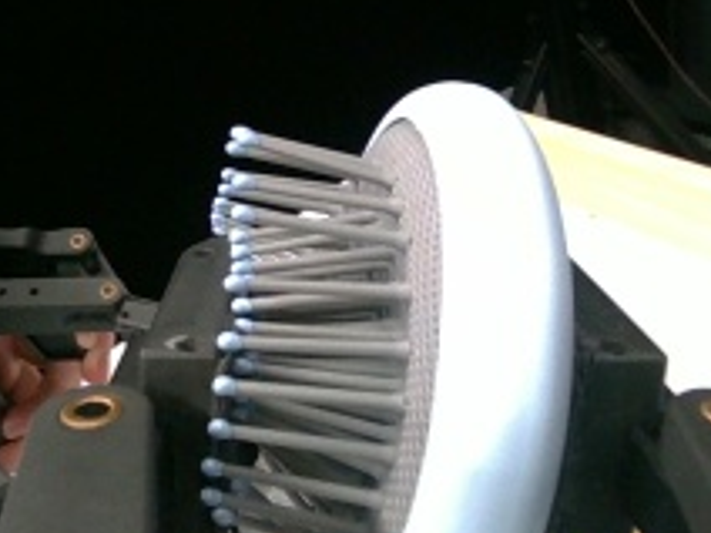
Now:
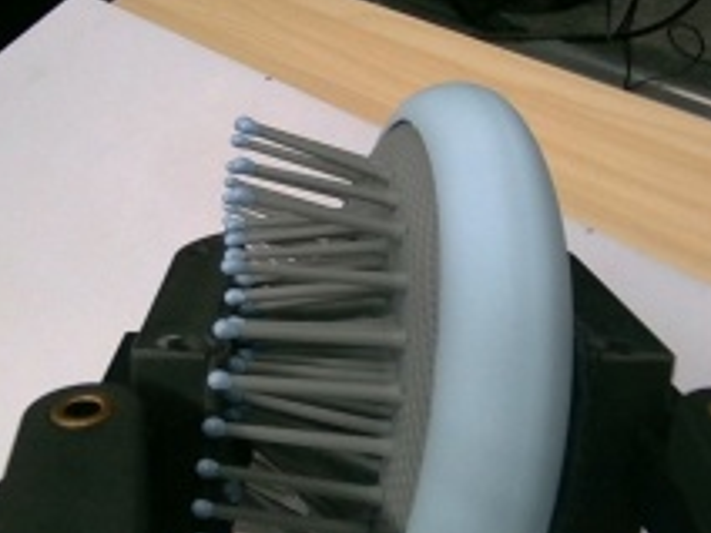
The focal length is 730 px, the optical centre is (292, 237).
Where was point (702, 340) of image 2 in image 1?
out of view
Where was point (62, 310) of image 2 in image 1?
hidden
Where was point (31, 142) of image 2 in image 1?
hidden
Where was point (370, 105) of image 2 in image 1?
hidden
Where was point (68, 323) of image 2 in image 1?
hidden
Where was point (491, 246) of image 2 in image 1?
moved
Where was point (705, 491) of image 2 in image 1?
on the gripper
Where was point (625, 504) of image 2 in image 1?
on the gripper
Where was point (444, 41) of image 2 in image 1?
out of view
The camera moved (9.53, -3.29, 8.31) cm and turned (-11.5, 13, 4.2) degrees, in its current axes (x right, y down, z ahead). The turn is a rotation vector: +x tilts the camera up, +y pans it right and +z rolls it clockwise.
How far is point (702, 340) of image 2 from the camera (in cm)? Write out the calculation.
Match in image 1: out of view, so can't triangulate
Estimated depth ≈ 26.7 cm
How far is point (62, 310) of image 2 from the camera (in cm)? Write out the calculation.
Match in image 1: hidden, so can't triangulate
Estimated depth ≈ 35.8 cm
